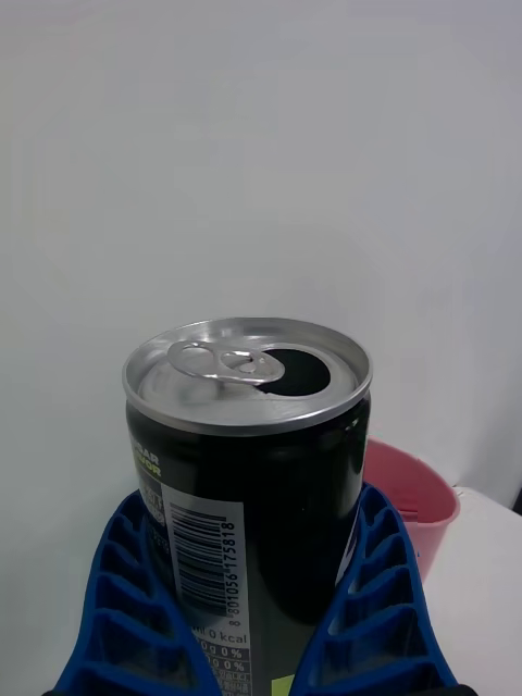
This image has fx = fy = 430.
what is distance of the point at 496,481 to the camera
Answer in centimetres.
113.0 centimetres
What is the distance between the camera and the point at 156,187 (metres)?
0.285 metres
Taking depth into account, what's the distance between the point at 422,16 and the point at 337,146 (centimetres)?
15.2 centimetres
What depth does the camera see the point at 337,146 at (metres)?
0.378 metres
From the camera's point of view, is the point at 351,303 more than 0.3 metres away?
Yes
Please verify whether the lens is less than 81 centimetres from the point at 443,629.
Yes
